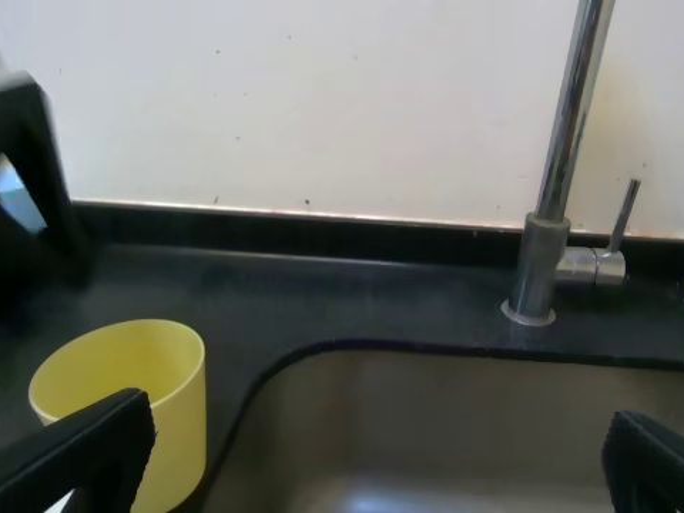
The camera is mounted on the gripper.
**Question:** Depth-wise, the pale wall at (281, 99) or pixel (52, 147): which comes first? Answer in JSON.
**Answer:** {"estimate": "pixel (52, 147)"}

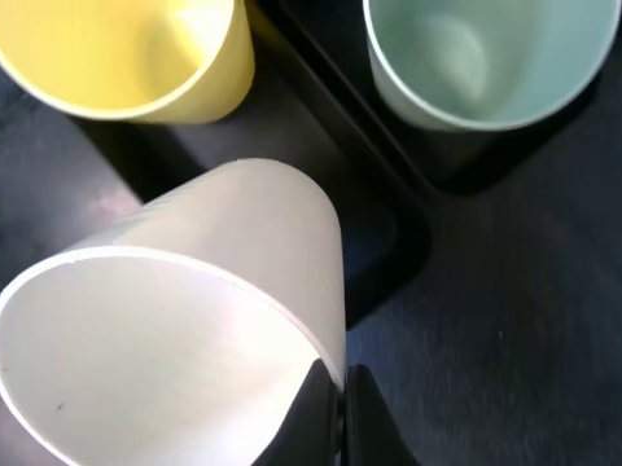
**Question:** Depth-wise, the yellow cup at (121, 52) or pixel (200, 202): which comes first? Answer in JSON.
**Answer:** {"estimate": "pixel (200, 202)"}

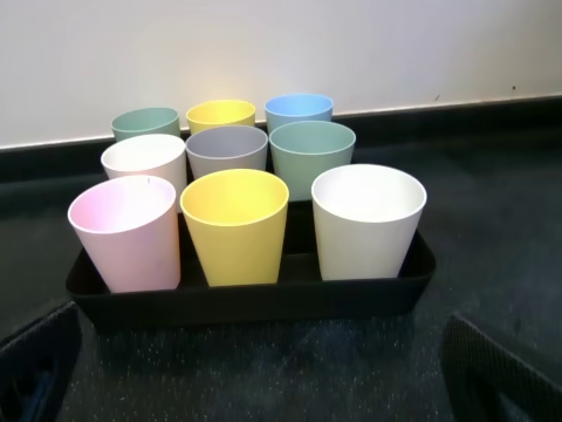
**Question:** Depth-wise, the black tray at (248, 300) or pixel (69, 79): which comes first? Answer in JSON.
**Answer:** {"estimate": "black tray at (248, 300)"}

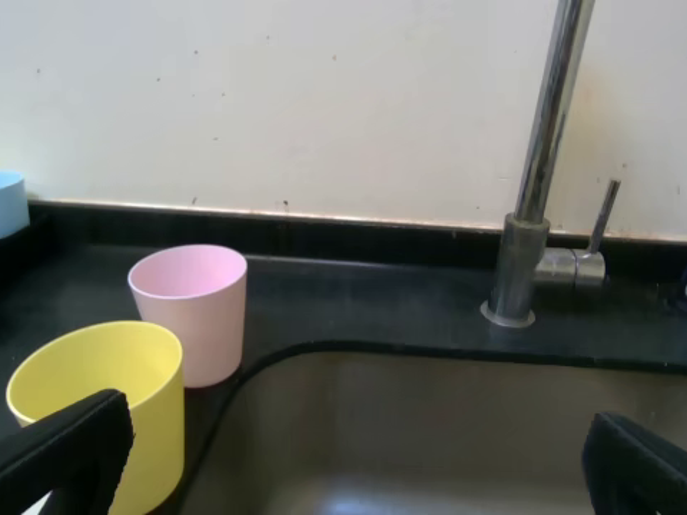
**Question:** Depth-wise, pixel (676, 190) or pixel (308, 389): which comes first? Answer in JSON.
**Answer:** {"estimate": "pixel (308, 389)"}

